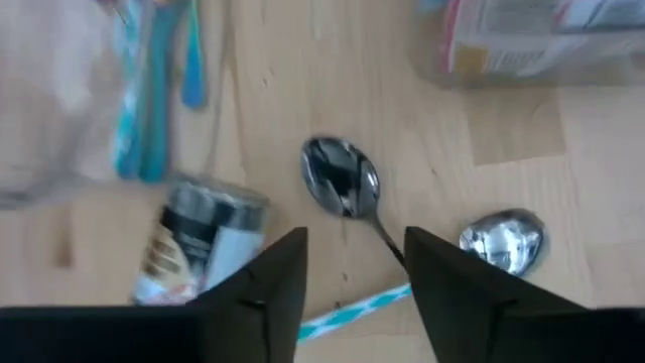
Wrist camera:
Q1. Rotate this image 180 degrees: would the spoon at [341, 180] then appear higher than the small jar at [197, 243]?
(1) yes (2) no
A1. 2

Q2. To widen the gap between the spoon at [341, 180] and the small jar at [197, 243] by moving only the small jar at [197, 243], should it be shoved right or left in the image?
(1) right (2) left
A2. 2

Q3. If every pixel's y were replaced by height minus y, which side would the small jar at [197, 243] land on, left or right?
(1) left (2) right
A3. 1

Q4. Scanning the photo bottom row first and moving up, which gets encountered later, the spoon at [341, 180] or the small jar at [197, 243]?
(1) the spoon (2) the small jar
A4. 1

